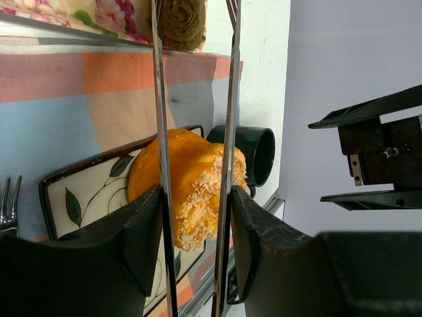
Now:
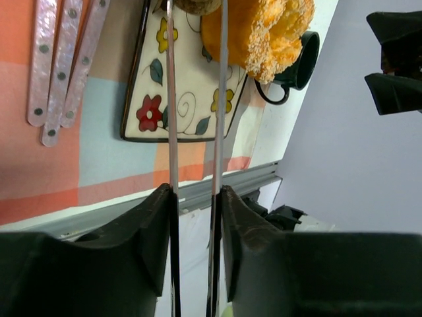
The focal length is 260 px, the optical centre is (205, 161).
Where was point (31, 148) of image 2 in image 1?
out of view
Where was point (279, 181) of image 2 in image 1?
[283, 203]
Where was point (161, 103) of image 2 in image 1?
hidden
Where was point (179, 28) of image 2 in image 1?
hidden
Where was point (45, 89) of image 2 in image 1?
out of view
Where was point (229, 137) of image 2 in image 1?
hidden
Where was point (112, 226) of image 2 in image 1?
on the gripper
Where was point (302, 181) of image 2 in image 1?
[305, 199]
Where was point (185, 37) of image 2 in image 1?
hidden
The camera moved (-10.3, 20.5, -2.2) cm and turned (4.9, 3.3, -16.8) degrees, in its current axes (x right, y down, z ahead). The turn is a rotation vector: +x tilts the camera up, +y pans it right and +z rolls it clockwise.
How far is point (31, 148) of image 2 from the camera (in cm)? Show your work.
In image 1: out of view, so can't triangulate
Estimated depth ≈ 20.2 cm
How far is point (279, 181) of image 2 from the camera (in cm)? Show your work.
In image 1: (283, 203)
Lens distortion: small
With the camera's turn undone = (283, 203) rotated by (-4.9, -3.3, 16.8) degrees = (250, 244)
Shift in y = 244 − 181 = 63 px
Pixels from centre = 244 − 161 = 83 px
Depth = (focal length × move down − pixels from centre × move ahead) ÷ shift = (260 × 20.5 − 83 × (-2.2)) ÷ 63 = (5330 − (-182.6)) ÷ 63 = 5512.6 ÷ 63 = 87.5 cm
